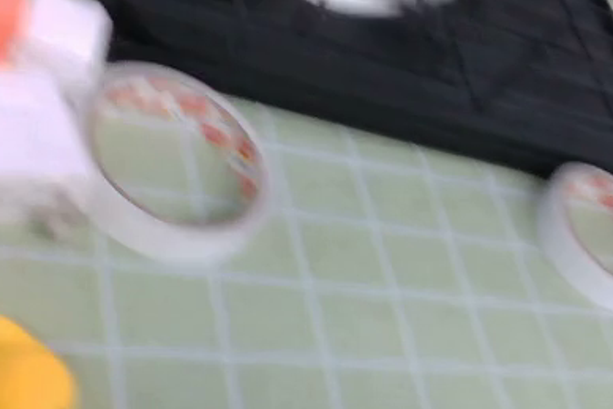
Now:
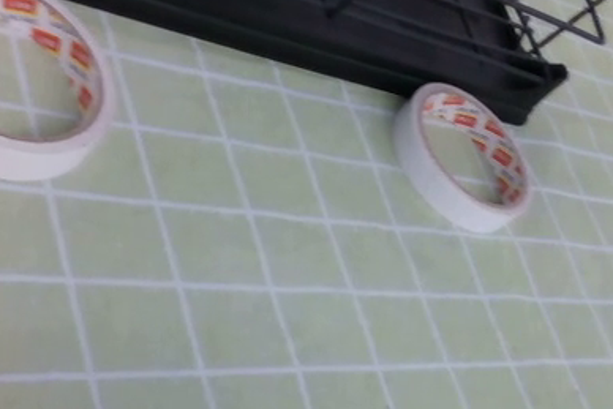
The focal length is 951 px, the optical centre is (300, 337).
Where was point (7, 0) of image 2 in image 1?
[180, 100]
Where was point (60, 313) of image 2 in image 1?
[219, 387]
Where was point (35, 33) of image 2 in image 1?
[205, 130]
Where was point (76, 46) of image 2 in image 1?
[240, 140]
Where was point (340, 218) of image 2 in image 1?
[481, 298]
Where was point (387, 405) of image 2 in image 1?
out of view
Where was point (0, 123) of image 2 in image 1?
[171, 212]
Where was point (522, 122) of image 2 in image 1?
out of view
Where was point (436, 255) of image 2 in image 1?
[577, 334]
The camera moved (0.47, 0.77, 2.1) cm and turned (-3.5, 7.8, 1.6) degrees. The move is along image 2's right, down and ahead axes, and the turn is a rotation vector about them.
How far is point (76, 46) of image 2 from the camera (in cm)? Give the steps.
In image 1: (240, 140)
Lens distortion: small
Without the rotation = (240, 140) rotated by (3.5, -7.8, -1.6) degrees = (100, 78)
Parallax in y = 78 - 46 = 32 px
Pixels from centre = 78 - 337 = -259 px
Depth = (focal length * move down - pixels from centre * move ahead) / parallax = (951 * 0.77 - (-259) * 2.1) / 32 = (732.27 - (-543.9)) / 32 = 1276.17 / 32 = 39.9 cm
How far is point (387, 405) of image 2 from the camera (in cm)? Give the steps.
In image 1: out of view, so can't triangulate
Depth by eye: about 42.4 cm
